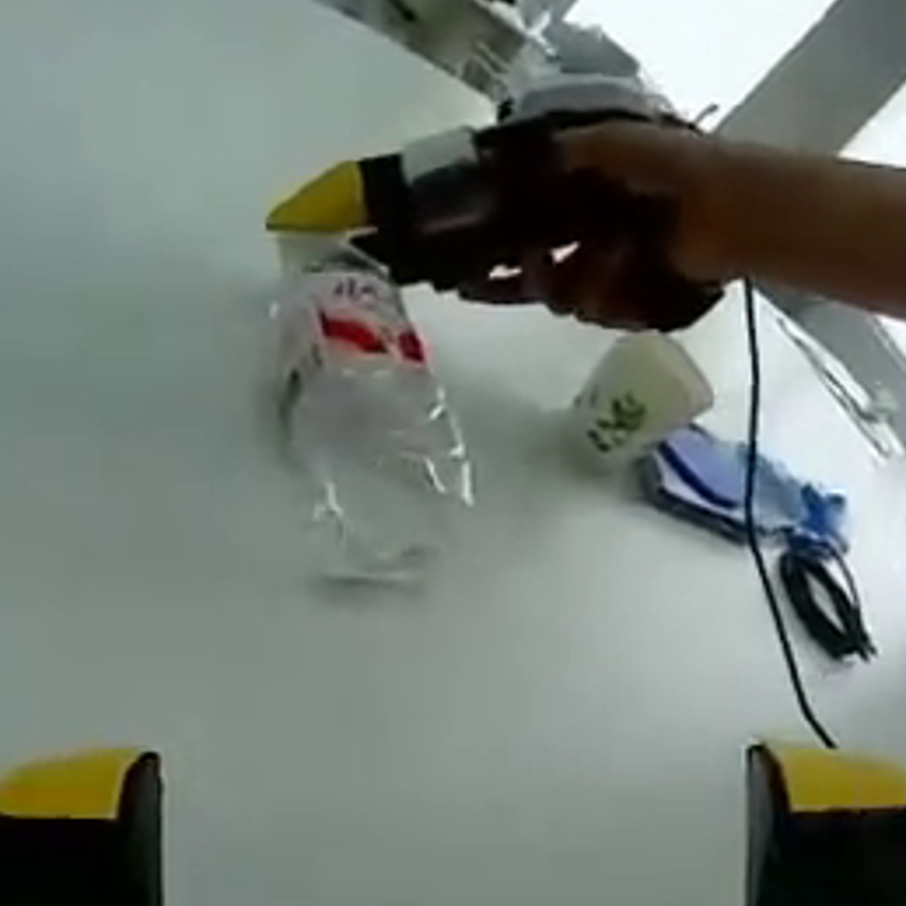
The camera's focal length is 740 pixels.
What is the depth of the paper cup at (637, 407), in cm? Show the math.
Physical size ≈ 5.9 cm
Edge pixels: (605, 358), (659, 440)
Apparent size = √((659 − 605)² + (440 − 358)²) = 98 px
Depth = focal length × physical size ÷ apparent size = 740 × 5.9 ÷ 98 = 44.6 cm
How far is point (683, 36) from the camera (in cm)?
350.5
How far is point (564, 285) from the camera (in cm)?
33.6
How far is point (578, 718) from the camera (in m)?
0.289
